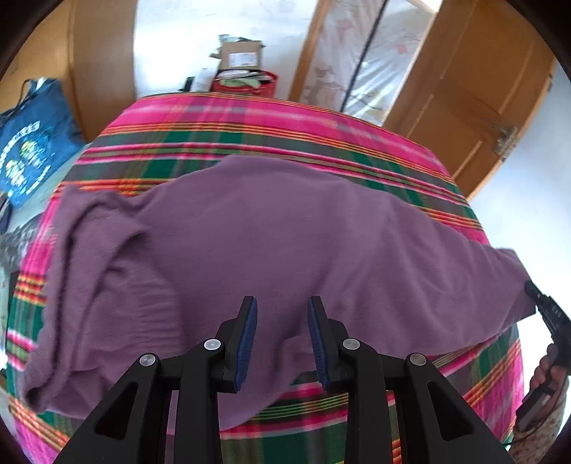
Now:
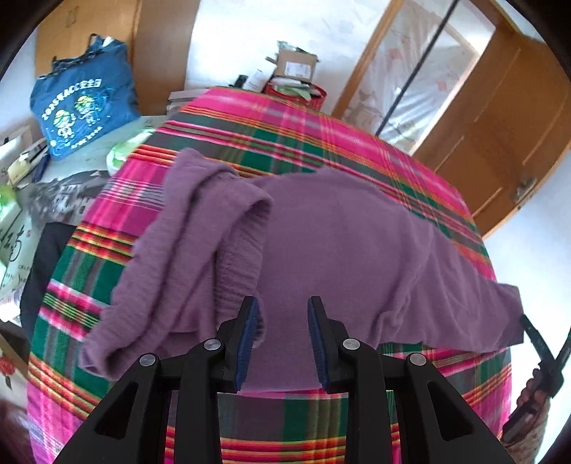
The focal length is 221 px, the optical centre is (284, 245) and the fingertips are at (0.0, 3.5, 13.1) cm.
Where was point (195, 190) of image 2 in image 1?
[69, 235]
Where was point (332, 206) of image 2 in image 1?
[237, 201]
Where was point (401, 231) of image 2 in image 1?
[334, 210]
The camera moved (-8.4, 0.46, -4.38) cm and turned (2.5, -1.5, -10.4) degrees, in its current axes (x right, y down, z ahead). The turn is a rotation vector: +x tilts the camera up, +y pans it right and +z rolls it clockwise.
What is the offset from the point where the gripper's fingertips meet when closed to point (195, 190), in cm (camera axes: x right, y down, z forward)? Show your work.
Same point in image 1: (69, 235)
Lens distortion: too large to triangulate
Depth by eye ~ 13.6 cm
Right of the camera ~ -6.0 cm
Down from the camera ~ -3.7 cm
Offset = (right, down, depth) - fingertips = (-6.0, -3.7, 13.6) - (0.0, 3.5, 13.1) = (-6.0, -7.2, 0.5) cm
Would the fingertips close on that exact spot? no
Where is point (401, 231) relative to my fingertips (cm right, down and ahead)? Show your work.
Same point in image 1: (334, 210)
Lens distortion: too large to triangulate
Depth by eye ~ 22.7 cm
Right of the camera ~ 13.4 cm
Down from the camera ~ -1.6 cm
Offset = (right, down, depth) - fingertips = (13.4, -1.6, 22.7) - (0.0, 3.5, 13.1) = (13.4, -5.1, 9.6) cm
Would the fingertips close on that exact spot? no
